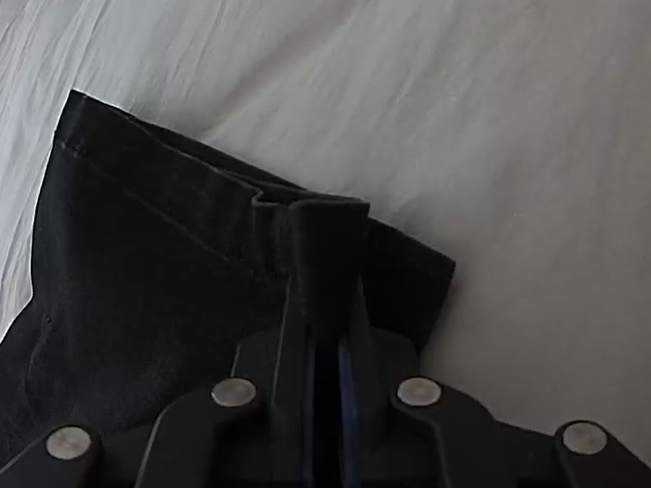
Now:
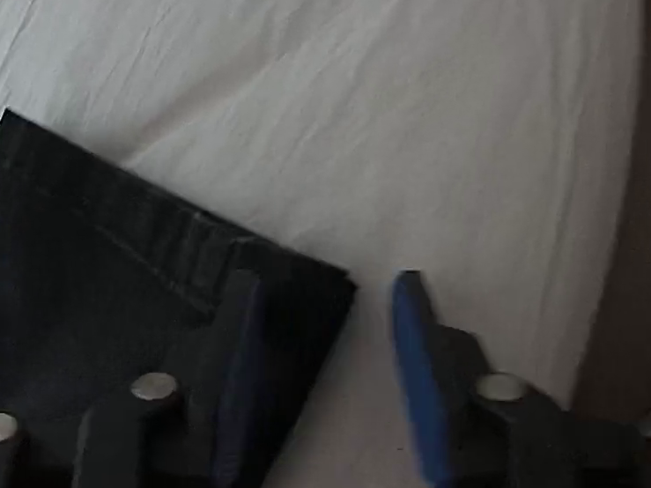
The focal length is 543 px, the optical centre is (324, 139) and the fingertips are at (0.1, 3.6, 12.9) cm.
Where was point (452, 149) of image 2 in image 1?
[576, 84]
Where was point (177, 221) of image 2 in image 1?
[240, 202]
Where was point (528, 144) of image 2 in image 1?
out of view
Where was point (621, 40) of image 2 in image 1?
out of view
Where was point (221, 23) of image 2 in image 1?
out of view
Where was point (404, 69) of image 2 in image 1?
out of view
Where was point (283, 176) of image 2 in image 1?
[380, 135]
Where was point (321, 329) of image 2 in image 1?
[422, 313]
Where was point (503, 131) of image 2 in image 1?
[634, 59]
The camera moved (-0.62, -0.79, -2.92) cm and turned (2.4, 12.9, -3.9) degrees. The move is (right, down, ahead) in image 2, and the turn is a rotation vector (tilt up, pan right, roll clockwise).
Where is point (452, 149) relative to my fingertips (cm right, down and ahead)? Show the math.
Same point in image 1: (576, 84)
Lens distortion: too large to triangulate
Estimated depth ≈ 16.7 cm
Right of the camera = (x - centre x) · depth / focal length = (452 - 324) · 16.7 / 543 = 3.9 cm
Down from the camera = (y - centre y) · depth / focal length = (149 - 139) · 16.7 / 543 = 0.3 cm
Offset = (right, down, depth) - fingertips = (3.9, 0.3, 16.7) - (0.1, 3.6, 12.9) = (3.8, -3.3, 3.8) cm
Would closing now pinch that exact spot? no
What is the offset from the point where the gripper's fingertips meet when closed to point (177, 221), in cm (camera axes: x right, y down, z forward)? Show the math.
Same point in image 1: (240, 202)
Lens distortion: too large to triangulate
Estimated depth ≈ 17.9 cm
Right of the camera ≈ -5.0 cm
Down from the camera ≈ 2.8 cm
Offset = (right, down, depth) - fingertips = (-5.0, 2.8, 17.9) - (0.1, 3.6, 12.9) = (-5.1, -0.8, 5.0) cm
Would closing now pinch that exact spot? no
